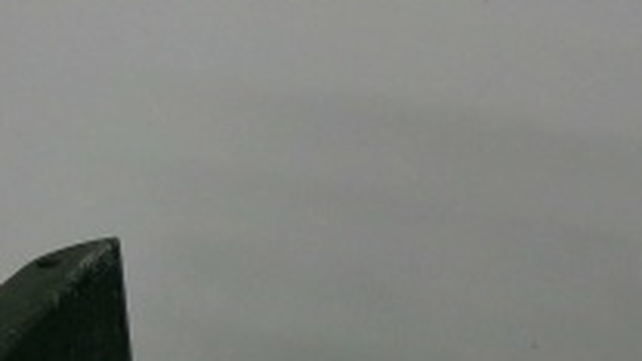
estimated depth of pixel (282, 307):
13.5 centimetres
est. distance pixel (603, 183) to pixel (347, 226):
6.1 centimetres
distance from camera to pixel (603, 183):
15.2 centimetres
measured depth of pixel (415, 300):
13.5 centimetres
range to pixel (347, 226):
14.7 centimetres
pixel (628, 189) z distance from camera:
15.1 centimetres
